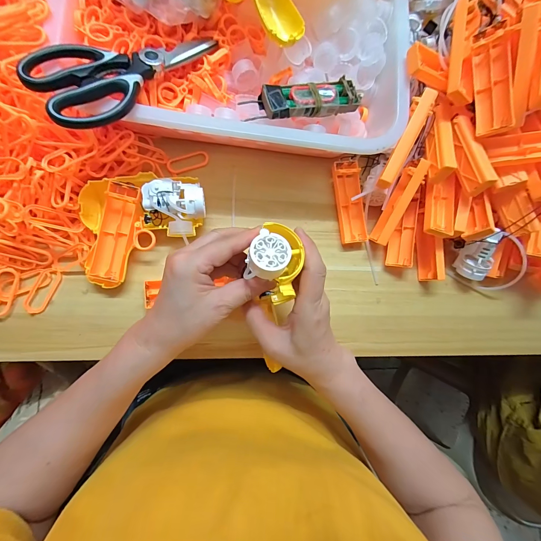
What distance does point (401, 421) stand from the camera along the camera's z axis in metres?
0.30

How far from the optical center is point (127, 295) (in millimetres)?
338

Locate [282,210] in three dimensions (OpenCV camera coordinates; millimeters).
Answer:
(16, -82, 381)

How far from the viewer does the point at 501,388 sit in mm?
574

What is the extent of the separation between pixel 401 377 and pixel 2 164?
1.09 m

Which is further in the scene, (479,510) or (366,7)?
(366,7)

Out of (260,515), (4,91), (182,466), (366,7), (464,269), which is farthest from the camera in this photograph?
(464,269)

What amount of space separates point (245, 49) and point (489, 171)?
0.994 ft

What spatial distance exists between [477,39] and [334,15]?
15.9cm

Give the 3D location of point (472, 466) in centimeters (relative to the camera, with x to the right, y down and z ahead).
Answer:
(48.4, 46.8, 67.0)

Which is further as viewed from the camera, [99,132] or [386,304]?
[386,304]

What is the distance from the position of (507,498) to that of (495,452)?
0.539 feet

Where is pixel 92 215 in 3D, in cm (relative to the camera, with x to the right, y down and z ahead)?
(-21.0, -6.5, 32.9)

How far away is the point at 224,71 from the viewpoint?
1.059 feet

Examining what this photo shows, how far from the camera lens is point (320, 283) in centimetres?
24.6

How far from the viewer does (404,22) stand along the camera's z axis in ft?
1.09

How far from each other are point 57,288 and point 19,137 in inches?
6.25

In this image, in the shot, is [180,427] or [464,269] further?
[464,269]

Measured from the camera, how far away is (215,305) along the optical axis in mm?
239

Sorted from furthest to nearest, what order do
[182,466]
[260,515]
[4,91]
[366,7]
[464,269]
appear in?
[464,269] → [366,7] → [4,91] → [182,466] → [260,515]

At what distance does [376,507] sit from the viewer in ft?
0.72

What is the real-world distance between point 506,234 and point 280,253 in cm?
31.0

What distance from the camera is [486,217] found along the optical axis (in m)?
0.34
